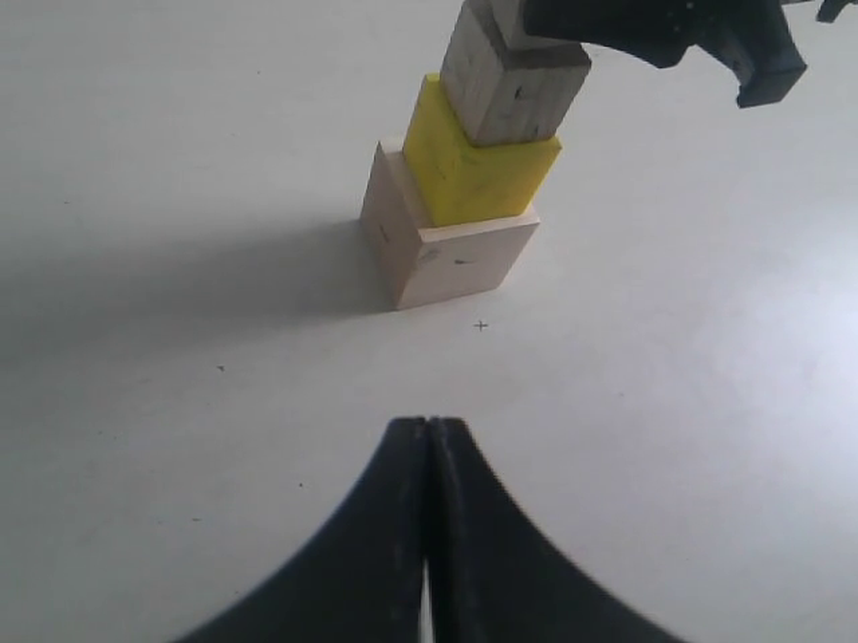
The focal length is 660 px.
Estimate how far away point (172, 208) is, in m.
0.438
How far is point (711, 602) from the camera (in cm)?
38.0
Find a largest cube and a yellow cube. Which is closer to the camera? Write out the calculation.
Largest cube: at (431, 264), depth ≈ 39.6 cm
Yellow cube: at (469, 184), depth ≈ 35.3 cm
Depths: 35.3 < 39.6
Closer to the camera: yellow cube
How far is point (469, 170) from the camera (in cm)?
34.3
